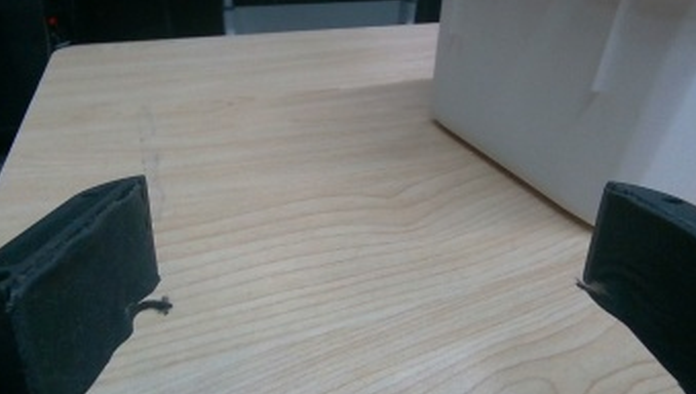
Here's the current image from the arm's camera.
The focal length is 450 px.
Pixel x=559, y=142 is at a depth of 22.7 cm.
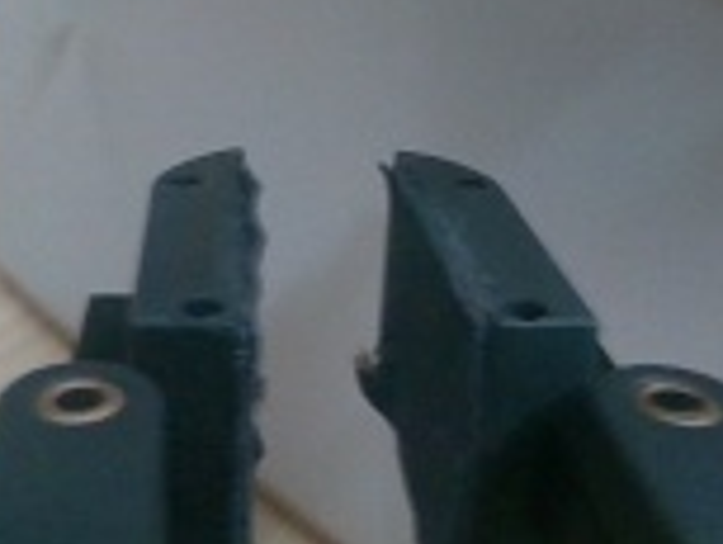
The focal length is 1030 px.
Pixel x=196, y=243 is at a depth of 8.6 cm.
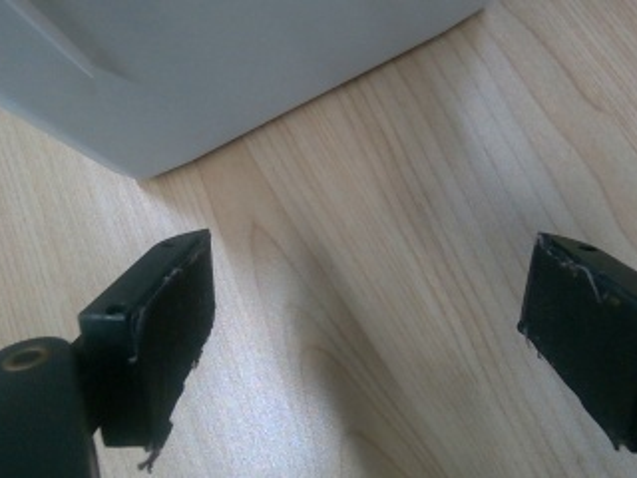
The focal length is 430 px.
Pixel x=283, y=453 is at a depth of 13.9 cm.
